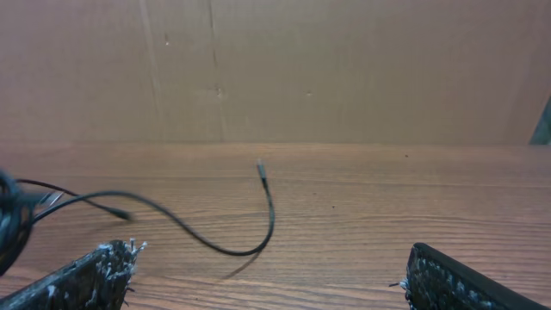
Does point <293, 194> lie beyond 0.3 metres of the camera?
Yes.
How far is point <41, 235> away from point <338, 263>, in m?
A straight line from point <41, 235> to point <338, 263> would be 0.398 metres long.
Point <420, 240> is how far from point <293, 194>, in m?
Measured in 3D, the distance from point <293, 194> to point <420, 240> is 0.190 metres.
